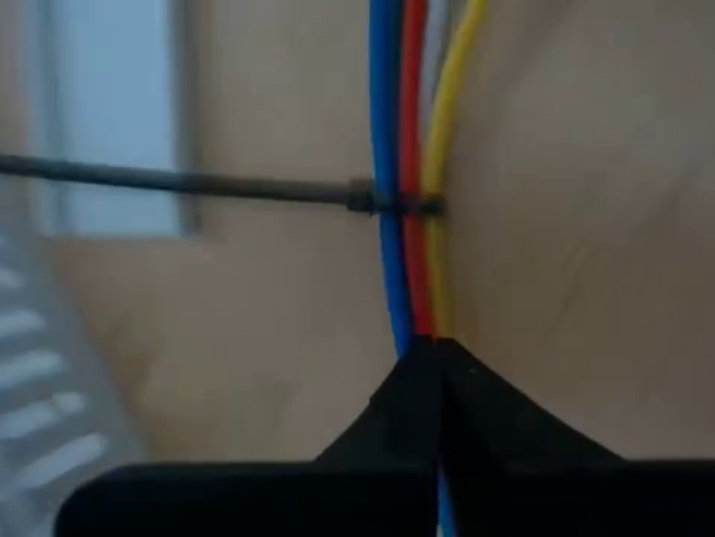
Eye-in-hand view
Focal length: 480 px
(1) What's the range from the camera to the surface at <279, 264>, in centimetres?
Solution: About 13.1 cm from the camera.
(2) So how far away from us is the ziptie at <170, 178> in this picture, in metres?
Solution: Around 0.136 m.
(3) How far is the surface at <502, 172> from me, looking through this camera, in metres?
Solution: The surface at <502, 172> sits about 0.111 m away.
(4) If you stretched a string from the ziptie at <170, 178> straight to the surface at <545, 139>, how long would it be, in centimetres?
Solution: The distance is about 9.9 cm.
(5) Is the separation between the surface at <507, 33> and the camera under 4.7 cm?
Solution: No.
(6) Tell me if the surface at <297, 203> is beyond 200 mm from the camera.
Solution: No.
